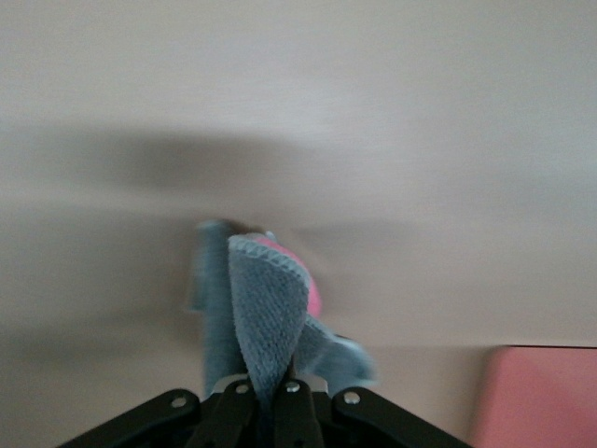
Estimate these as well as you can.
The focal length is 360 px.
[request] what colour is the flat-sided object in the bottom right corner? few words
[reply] Pink
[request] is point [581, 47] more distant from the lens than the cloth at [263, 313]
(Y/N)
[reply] Y
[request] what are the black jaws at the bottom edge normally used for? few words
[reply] Gripping and holding objects
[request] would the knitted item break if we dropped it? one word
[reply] No
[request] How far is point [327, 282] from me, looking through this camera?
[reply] 24.4 centimetres
